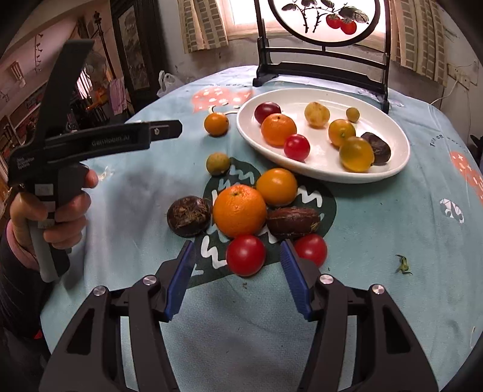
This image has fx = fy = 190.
### To correct an aim that landed on the loose orange @ (216, 124) when the red tomato @ (296, 147) was the target, which way in the image should it move, right or left?
right

### To stop the red tomato @ (296, 147) from being pushed sideways into the loose orange @ (216, 124), which side of the red tomato @ (296, 147) should a stopper go on, left or right, as the camera sees it?
left

